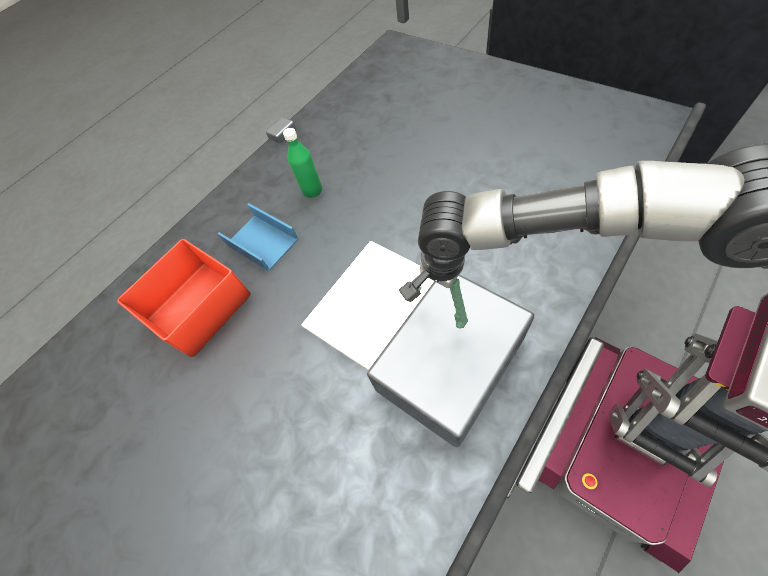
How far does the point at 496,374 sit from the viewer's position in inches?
29.93

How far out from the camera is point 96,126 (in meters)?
3.200

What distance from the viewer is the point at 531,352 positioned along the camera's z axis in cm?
90.3

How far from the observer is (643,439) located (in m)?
1.182

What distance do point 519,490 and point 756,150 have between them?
1517mm

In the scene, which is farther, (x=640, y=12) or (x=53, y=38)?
(x=53, y=38)

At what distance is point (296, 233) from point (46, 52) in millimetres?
4682

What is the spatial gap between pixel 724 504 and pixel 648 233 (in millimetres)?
1669

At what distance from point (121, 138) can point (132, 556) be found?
3.224m

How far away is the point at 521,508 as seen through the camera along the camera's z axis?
5.104 feet

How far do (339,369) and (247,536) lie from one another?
37.6 cm

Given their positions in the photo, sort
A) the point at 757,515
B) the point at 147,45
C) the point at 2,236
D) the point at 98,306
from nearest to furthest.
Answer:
1. the point at 98,306
2. the point at 757,515
3. the point at 2,236
4. the point at 147,45

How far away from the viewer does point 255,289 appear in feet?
3.555

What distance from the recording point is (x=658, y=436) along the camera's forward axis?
1.218m

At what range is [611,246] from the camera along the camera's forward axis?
1.010 m

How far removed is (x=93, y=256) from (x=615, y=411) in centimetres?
292.6

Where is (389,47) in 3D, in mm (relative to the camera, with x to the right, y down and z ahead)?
(22, -950, 1571)

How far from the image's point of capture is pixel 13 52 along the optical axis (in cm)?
402.5

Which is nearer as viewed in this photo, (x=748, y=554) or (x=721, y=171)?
(x=721, y=171)

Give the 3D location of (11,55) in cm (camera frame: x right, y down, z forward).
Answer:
(-374.7, -233.9, 399.8)

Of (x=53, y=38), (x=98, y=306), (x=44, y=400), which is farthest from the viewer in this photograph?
(x=53, y=38)

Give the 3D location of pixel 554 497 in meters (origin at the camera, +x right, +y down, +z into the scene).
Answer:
(0.669, 0.822, 1.560)

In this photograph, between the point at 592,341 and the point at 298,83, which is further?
the point at 298,83
